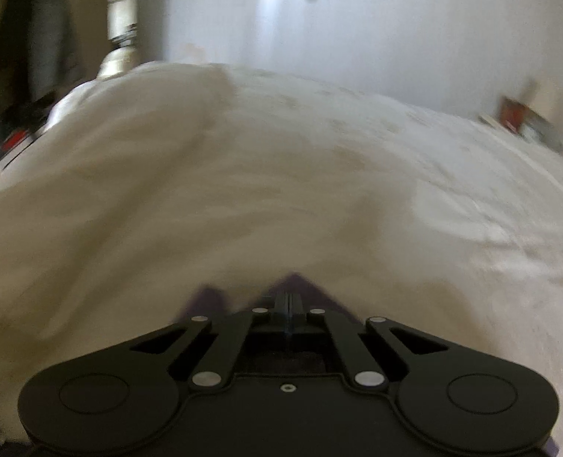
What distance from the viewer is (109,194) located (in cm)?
20.9

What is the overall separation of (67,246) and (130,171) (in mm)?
97

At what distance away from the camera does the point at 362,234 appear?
0.794ft

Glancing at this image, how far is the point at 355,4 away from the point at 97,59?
159.2 centimetres

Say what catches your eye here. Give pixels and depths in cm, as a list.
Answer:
- cream embroidered bedspread (249, 184): 27.7 cm

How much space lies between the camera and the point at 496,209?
31.0 centimetres

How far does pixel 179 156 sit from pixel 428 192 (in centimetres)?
29.4

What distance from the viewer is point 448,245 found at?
0.792 feet

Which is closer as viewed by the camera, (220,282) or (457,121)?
(220,282)

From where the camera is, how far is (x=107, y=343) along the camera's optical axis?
0.15 m

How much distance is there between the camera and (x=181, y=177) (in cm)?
27.3

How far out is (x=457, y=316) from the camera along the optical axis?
0.18 m

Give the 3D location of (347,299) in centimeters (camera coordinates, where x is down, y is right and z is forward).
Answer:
(5.0, 4.7, 18.9)

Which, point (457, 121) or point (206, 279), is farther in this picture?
point (457, 121)

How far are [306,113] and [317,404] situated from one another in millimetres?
431

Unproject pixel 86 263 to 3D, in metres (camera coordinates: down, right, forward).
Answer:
(0.026, -0.154, 0.178)

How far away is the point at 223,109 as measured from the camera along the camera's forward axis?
0.39 m

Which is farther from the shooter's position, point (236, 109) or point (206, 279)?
point (236, 109)
